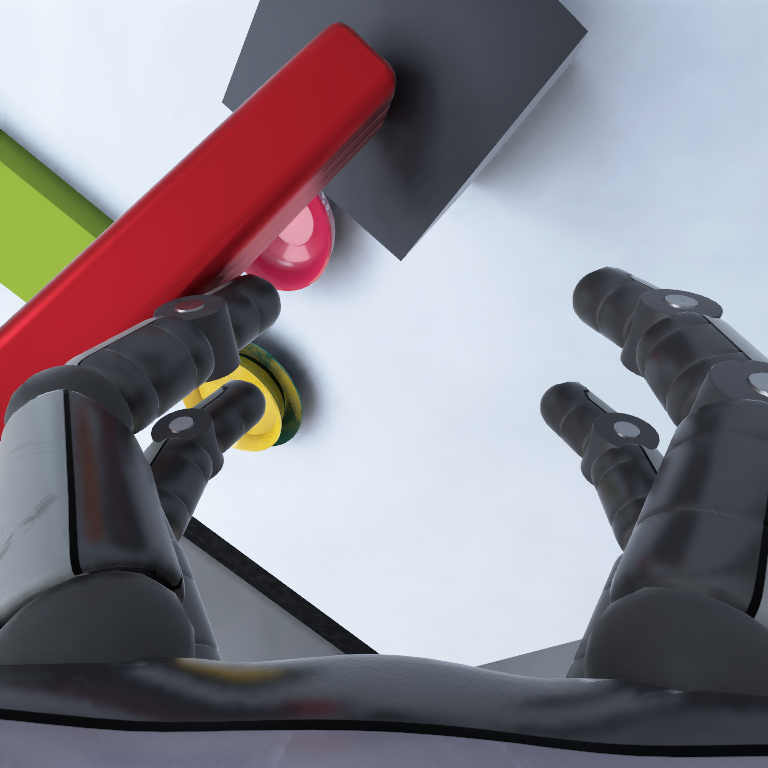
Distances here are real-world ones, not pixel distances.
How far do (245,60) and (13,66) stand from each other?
0.39 m

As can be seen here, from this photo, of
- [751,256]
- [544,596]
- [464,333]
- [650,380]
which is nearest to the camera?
[650,380]

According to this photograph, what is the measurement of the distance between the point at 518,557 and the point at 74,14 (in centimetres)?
64.9

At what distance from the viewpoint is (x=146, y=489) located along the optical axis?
0.06 meters

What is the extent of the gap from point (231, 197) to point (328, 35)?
0.182 ft

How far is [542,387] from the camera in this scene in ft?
1.28

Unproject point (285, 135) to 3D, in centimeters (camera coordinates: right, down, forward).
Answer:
(-2.6, -6.5, 11.7)

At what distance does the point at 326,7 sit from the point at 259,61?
0.099 feet

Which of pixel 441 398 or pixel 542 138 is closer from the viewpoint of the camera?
pixel 542 138

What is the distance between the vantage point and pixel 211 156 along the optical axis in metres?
0.11

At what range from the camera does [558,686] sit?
3.7cm

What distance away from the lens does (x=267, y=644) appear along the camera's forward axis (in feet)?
7.47

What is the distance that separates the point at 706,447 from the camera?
0.06 metres

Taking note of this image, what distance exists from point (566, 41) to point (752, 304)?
270 mm

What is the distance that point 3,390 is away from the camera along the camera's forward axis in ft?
0.32

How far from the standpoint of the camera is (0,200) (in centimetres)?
42.9

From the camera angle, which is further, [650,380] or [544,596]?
[544,596]

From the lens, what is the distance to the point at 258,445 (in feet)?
1.60

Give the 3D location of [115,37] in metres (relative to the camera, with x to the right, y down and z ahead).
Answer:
(-0.208, -0.268, 0.346)

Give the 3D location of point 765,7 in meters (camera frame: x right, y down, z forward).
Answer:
(0.198, -0.196, 0.233)

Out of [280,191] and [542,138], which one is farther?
[542,138]

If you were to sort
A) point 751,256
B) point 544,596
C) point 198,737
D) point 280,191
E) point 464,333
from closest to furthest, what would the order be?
point 198,737 → point 280,191 → point 751,256 → point 464,333 → point 544,596

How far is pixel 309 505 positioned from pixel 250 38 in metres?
0.52
